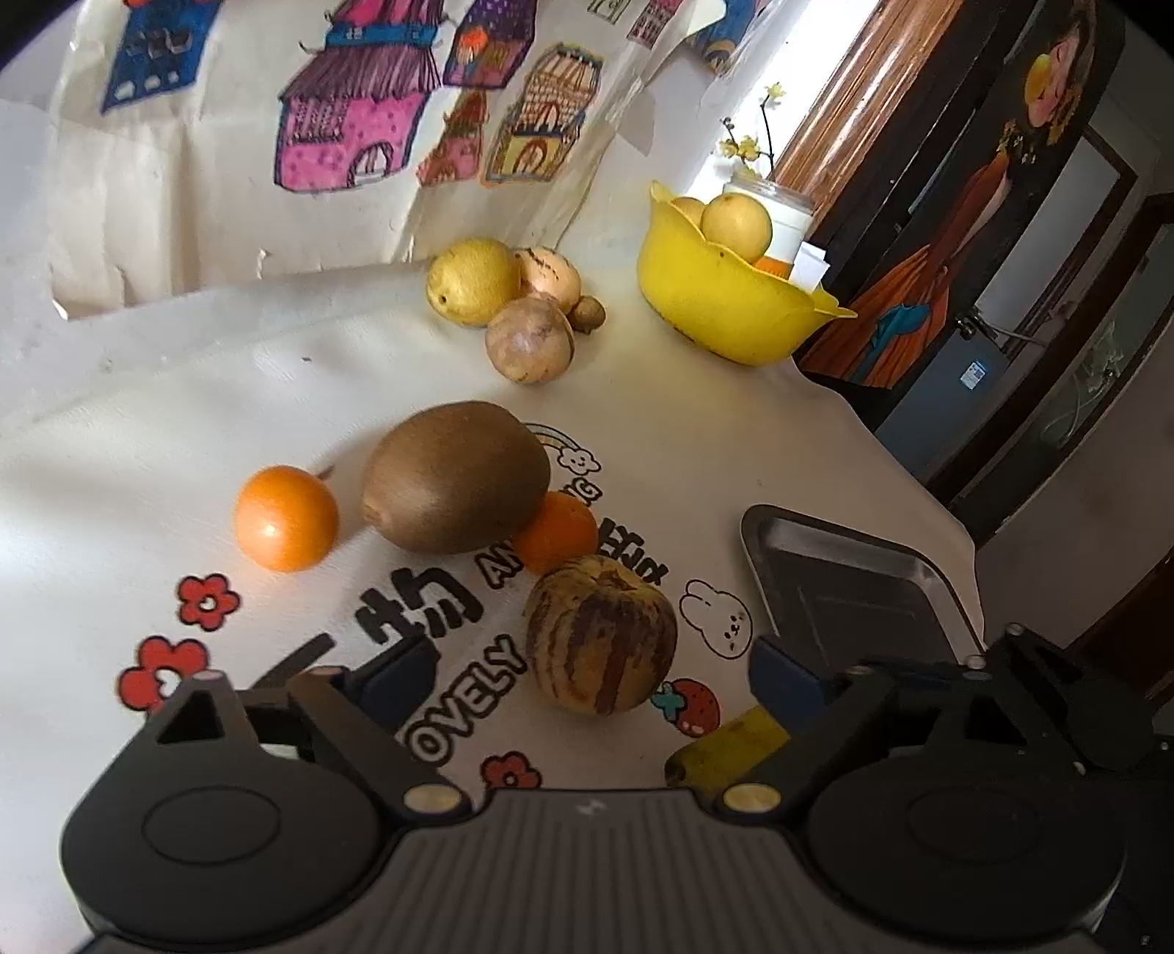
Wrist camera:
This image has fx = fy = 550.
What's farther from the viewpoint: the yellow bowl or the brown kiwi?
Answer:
the yellow bowl
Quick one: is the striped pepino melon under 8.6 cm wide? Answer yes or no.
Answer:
yes
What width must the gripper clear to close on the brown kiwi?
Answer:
6.3 cm
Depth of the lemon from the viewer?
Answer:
27.6 cm
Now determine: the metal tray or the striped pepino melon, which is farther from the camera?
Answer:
the metal tray
